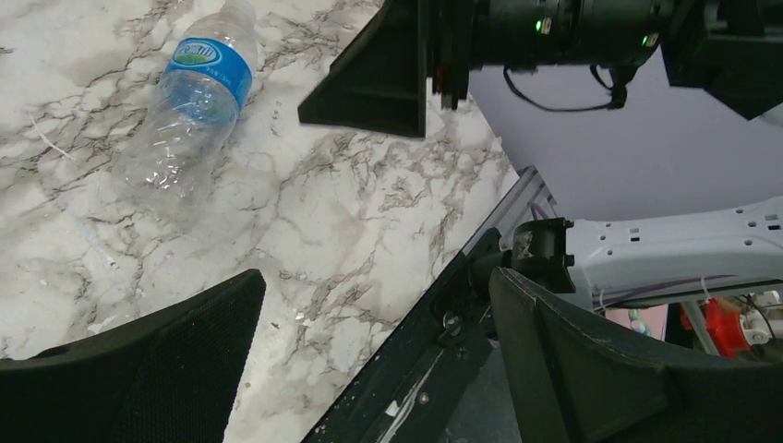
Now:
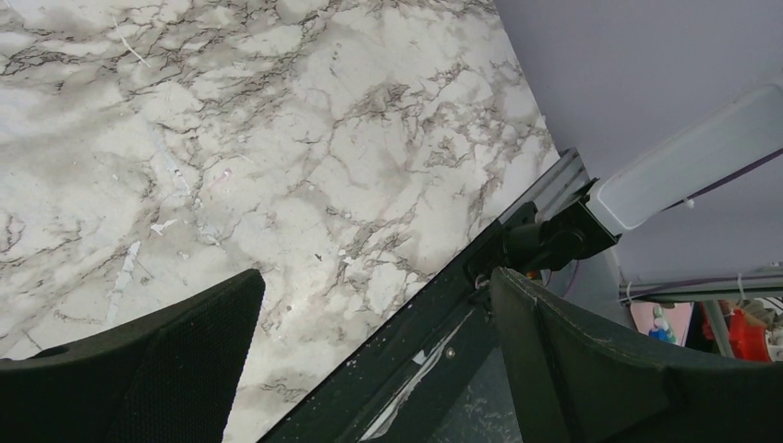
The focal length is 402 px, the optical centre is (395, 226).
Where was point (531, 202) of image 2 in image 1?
[493, 228]
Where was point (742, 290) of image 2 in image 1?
[706, 290]
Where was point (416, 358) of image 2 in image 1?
[389, 410]
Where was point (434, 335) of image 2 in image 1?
[406, 382]
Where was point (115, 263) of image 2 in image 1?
hidden
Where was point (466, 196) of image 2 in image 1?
[426, 233]
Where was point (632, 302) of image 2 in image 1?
[607, 310]
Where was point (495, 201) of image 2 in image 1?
[456, 233]
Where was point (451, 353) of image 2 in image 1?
[424, 399]
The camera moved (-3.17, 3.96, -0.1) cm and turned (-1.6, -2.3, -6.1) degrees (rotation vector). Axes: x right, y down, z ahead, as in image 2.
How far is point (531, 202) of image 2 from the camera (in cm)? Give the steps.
In image 1: (493, 228)
Lens distortion: small
Corrected for the turn = (493, 228) rotated by (1.6, 2.3, 6.1) degrees = (510, 228)
Disparity in y = 228 - 202 = 26 px
Pixels from centre = 228 - 226 = 2 px
Depth = (focal length * move down - pixels from centre * move ahead) / disparity = (402 * 3.96 - 2 * (-0.1)) / 26 = (1591.92 - (-0.2)) / 26 = 1592.12 / 26 = 61.2 cm
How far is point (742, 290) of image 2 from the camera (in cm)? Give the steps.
In image 1: (706, 290)
Lens distortion: small
Corrected for the turn = (706, 290) rotated by (1.6, 2.3, 6.1) degrees = (723, 315)
Disparity in y = 315 - 290 = 25 px
Pixels from centre = 315 - 226 = 89 px
Depth = (focal length * move down - pixels from centre * move ahead) / disparity = (402 * 3.96 - 89 * (-0.1)) / 25 = (1591.92 - (-8.9)) / 25 = 1600.82 / 25 = 64.0 cm
